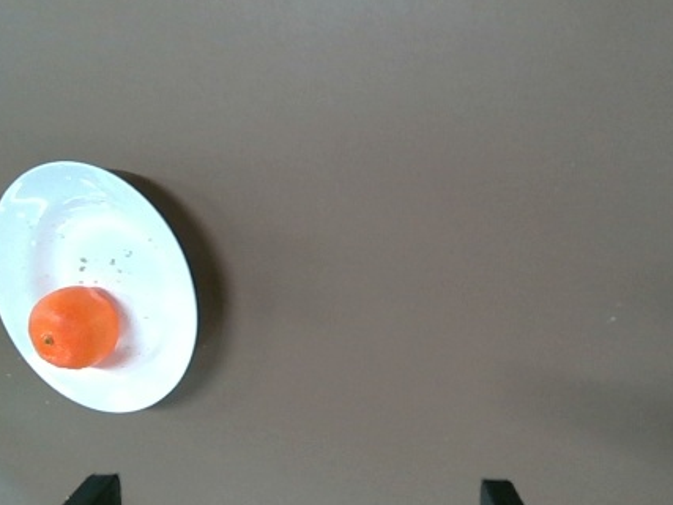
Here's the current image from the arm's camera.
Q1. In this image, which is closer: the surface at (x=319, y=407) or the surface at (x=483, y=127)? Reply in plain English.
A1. The nearer to the camera, of the surface at (x=319, y=407) and the surface at (x=483, y=127), is the surface at (x=483, y=127).

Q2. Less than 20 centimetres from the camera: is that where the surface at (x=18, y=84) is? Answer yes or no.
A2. No

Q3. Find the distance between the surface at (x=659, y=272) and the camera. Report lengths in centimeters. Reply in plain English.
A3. The estimated depth of the surface at (x=659, y=272) from the camera is 38.5 centimetres.

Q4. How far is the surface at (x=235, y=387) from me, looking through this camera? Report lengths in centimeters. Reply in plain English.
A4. From the viewpoint of this photo, the surface at (x=235, y=387) is 52.8 centimetres away.

